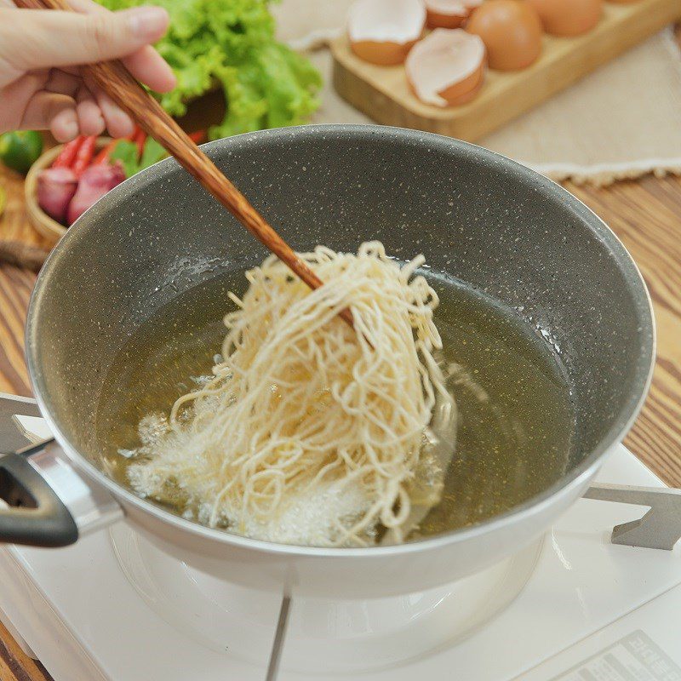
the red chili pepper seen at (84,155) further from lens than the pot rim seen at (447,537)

yep

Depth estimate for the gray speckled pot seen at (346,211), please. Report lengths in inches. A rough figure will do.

About 27 in.

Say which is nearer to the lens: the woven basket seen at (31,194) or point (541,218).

The closer one is point (541,218).

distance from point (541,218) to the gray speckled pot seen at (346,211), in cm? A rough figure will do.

Estimated: 10 cm.

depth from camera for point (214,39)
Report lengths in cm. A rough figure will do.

It's 87 cm away.

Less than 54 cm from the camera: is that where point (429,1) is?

nope

